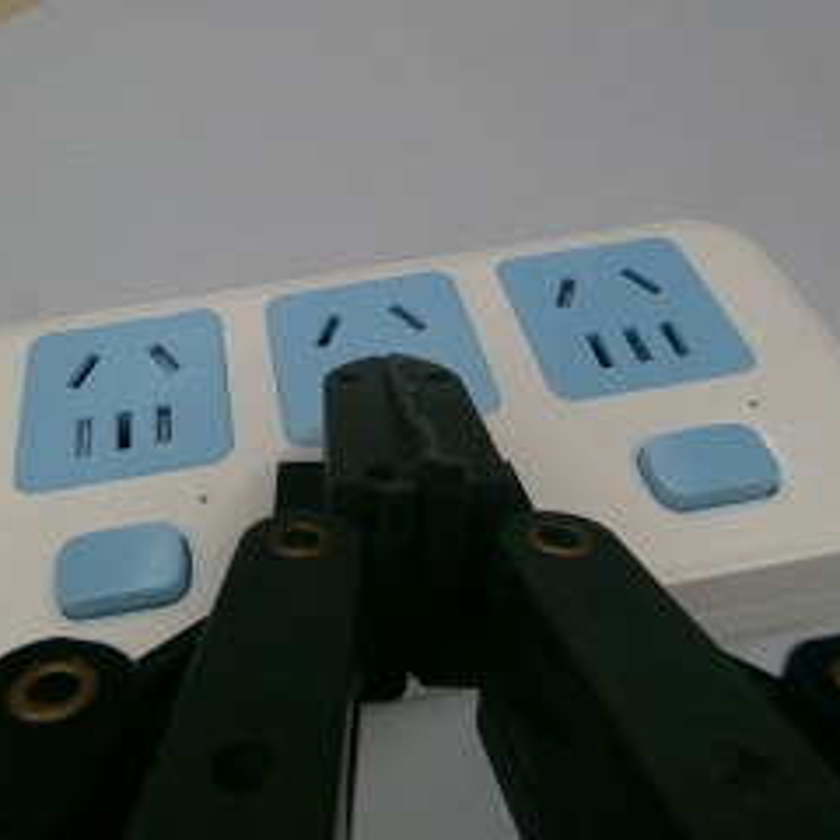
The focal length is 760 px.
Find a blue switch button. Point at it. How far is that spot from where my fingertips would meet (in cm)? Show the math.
Where the fingertips would meet: at (397, 471), depth ≈ 11.4 cm
Blue switch button: at (712, 467), depth ≈ 10.8 cm
Ahead = object depth - fingertip depth = 10.8 - 11.4 = -0.6 cm
Right of the fingertips ≈ 4.4 cm
Down from the fingertips ≈ -0.1 cm
Straight-line distance = sqrt(ahead^2 + right^2 + down^2) = sqrt((-0.6)^2 + 4.4^2 + (-0.1)^2) = 4.4 cm
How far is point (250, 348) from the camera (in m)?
0.131
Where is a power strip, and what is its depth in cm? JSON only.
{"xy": [47, 481], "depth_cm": 11.7}
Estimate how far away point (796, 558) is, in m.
0.102
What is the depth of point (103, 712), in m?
0.058
